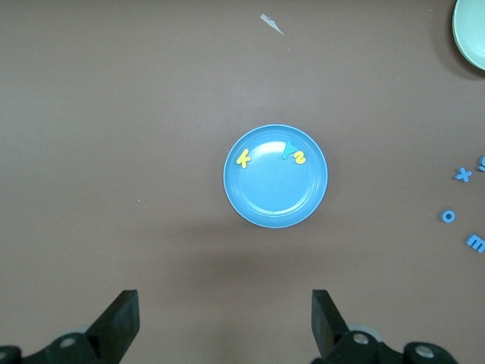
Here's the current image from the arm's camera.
What is the distance between the camera and the blue plate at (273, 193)? Reply in plain English.
Looking through the camera, the blue plate is about 574 millimeters away.
What lateral correction lines the TCP up with the blue plate? Reply in plain English.
To be in line with the blue plate, the fingertips should slide 65 millimeters right.
